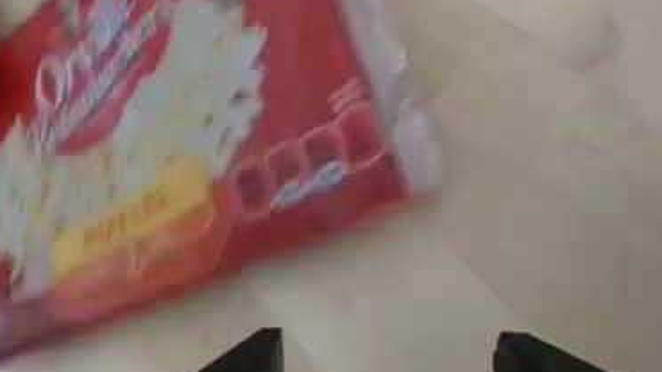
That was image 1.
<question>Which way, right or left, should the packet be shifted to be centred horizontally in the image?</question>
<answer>Right.</answer>
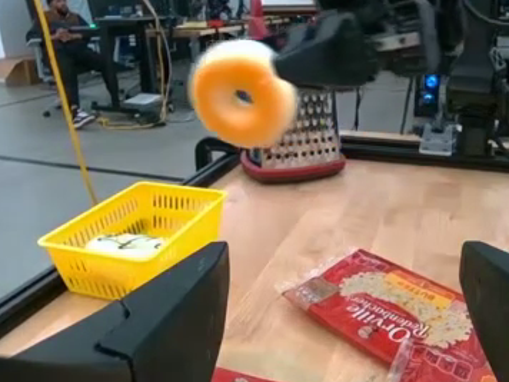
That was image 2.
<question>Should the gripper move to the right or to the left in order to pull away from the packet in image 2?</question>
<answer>Left.</answer>
